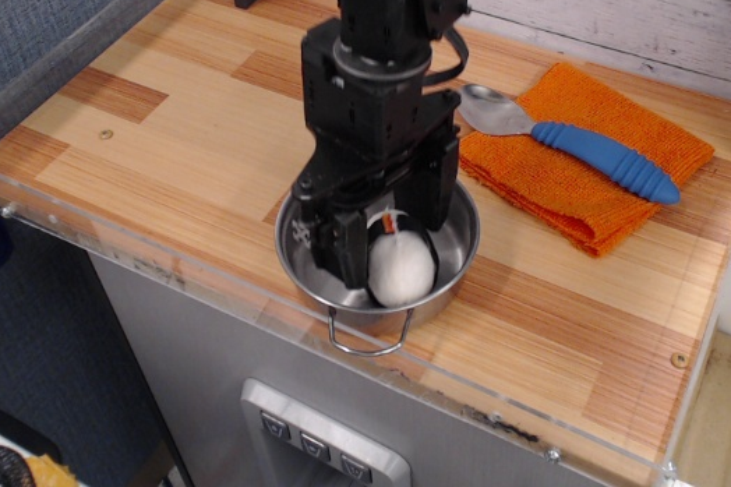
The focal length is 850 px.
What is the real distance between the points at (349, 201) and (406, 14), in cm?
8.8
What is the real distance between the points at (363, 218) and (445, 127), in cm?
6.8
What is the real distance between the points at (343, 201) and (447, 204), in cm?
7.4
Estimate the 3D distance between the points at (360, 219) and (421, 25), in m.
0.086
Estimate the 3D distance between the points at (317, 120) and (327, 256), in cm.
6.3
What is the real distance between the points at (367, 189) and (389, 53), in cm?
6.9
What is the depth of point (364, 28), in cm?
33.0
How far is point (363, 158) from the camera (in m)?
0.359
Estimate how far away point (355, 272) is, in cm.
37.3
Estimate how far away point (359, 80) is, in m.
0.334
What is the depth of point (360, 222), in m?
0.358
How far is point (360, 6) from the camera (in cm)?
32.6
